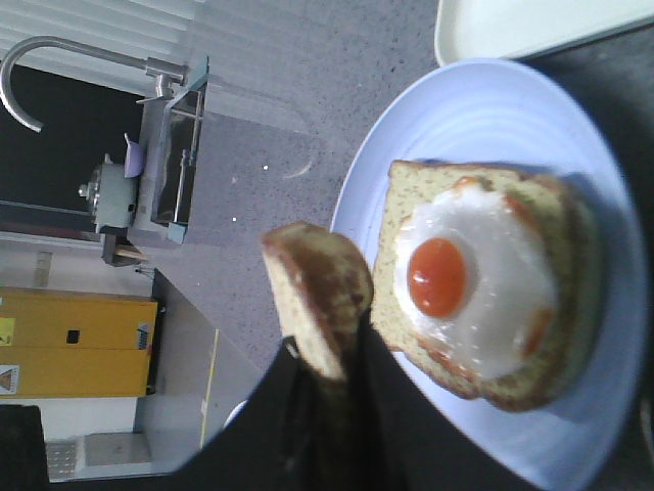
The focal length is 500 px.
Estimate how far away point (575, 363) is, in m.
0.20
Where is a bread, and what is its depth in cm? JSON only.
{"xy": [566, 222], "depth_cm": 19.4}
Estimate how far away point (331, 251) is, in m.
0.11
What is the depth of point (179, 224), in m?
1.01
